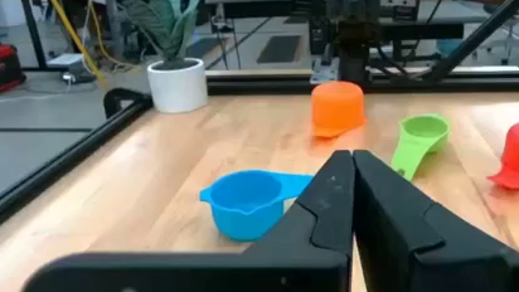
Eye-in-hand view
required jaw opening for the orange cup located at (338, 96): 77mm.
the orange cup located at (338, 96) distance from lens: 589mm.
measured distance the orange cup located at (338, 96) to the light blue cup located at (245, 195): 231mm.
